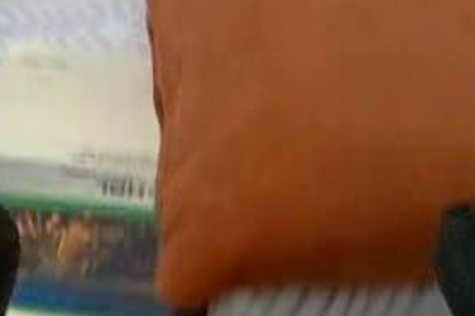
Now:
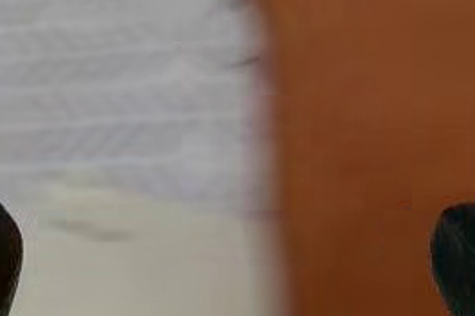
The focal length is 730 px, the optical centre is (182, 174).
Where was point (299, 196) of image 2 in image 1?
out of view
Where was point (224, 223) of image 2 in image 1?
[126, 58]
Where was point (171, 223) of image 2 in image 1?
[92, 60]
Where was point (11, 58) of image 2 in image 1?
out of view
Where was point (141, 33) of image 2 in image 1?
out of view
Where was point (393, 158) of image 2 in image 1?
out of view
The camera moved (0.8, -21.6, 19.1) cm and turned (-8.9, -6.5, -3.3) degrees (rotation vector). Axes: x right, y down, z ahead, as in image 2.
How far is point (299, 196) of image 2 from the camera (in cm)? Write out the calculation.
Same point in image 1: out of view, so can't triangulate
Depth ~ 29.9 cm
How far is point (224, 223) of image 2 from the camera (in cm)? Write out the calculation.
Same point in image 1: (126, 58)
Lens distortion: small
Corrected for the turn = (126, 58) rotated by (8.9, 6.5, 3.3) degrees = (219, -63)
Disparity in y = -63 - 223 = -286 px
Pixels from centre = -63 - 174 = -237 px
Depth = (focal length * move down - pixels from centre * move ahead) / disparity = (730 * (-21.6) - (-237) * 19.1) / (-286) = (-15768 - (-4526.7)) / (-286) = -11241.3 / (-286) = 39.3 cm
